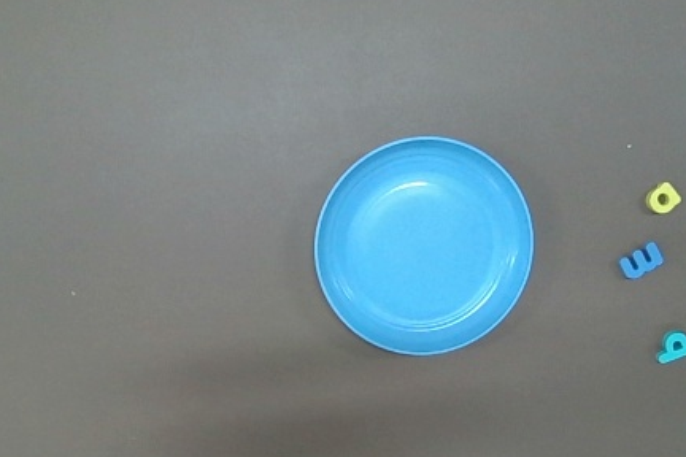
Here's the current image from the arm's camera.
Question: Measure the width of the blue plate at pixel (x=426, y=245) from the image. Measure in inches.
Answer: 7.8

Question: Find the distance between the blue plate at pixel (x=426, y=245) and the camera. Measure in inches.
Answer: 22.5

